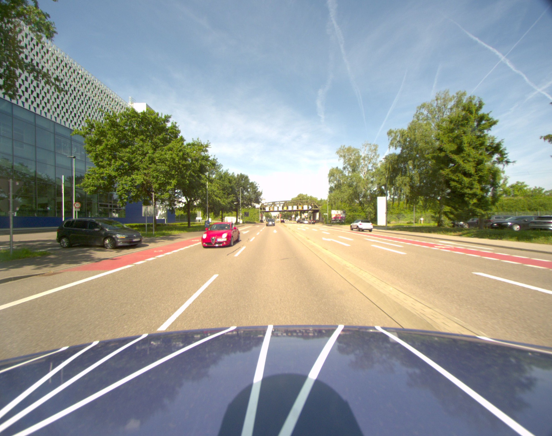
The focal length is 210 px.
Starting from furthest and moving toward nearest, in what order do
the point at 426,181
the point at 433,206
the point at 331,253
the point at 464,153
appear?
the point at 433,206, the point at 426,181, the point at 464,153, the point at 331,253

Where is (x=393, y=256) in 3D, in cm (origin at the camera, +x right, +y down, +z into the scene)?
(516, 169, 936)

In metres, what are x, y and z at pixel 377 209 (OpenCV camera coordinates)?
(20.95, -1.82, 44.19)

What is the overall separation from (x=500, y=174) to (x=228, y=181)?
132 feet

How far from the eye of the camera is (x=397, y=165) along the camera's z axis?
2777 cm

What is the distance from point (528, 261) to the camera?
888cm

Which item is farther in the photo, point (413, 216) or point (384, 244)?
point (413, 216)

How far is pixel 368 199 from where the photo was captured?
4701 cm

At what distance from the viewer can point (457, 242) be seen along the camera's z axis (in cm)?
1599

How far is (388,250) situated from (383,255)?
1.95 metres

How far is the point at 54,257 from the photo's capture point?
8.86 metres

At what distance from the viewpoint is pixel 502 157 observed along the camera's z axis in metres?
17.7

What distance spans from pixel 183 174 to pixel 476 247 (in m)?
24.9

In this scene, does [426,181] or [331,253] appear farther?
[426,181]

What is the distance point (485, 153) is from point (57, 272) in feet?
91.6

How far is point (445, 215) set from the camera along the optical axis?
20.7m

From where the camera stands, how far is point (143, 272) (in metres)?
6.86

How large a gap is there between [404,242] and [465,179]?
8779 millimetres

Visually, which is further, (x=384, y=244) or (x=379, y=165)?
(x=379, y=165)

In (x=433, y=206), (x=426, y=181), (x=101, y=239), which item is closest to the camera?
(x=101, y=239)

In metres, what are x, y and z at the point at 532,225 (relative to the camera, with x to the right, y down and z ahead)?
(21.03, 0.60, 17.76)

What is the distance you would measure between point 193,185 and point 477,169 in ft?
88.8

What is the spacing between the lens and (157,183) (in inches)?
759
